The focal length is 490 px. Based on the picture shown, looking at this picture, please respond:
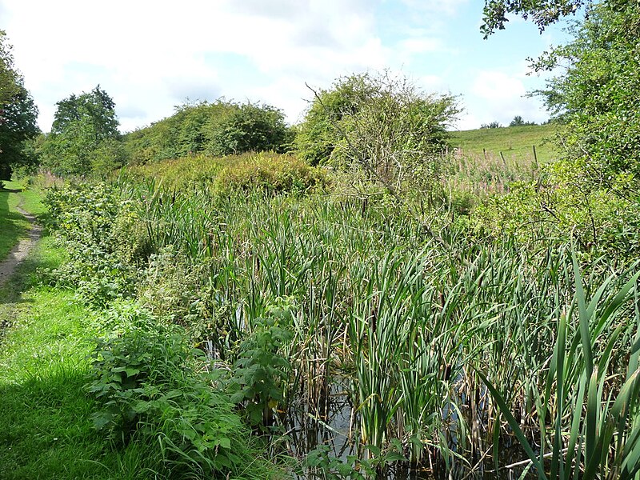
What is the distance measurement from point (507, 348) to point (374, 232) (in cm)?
259

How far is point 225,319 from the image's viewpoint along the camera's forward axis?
476cm

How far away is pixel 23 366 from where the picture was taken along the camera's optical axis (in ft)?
14.0

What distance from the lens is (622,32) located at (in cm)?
535

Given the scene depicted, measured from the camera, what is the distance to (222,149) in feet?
67.1

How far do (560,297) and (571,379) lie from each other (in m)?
1.14

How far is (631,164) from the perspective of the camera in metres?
4.64

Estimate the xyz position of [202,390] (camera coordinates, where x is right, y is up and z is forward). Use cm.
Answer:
(-79, -101, 327)

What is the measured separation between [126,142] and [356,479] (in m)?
34.9

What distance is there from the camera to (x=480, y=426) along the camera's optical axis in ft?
11.4

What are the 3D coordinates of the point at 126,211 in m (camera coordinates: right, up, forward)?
(-2.80, 0.41, 7.05)

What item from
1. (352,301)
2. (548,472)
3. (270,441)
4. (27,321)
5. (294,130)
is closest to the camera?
(548,472)

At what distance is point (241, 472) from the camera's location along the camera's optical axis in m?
2.94

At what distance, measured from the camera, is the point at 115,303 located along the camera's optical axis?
5160 millimetres

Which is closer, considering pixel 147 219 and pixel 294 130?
pixel 147 219

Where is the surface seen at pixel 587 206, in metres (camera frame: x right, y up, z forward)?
(2.55, 0.32, 4.63)

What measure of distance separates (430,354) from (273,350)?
115 centimetres

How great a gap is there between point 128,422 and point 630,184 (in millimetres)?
4763

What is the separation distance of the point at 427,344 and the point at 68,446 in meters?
2.45

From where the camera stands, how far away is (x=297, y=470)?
322 centimetres

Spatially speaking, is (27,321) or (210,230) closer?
(27,321)

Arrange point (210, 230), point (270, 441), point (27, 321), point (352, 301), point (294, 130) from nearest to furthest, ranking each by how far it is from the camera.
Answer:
point (270, 441)
point (352, 301)
point (27, 321)
point (210, 230)
point (294, 130)

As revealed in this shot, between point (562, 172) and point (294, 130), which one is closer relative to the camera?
point (562, 172)
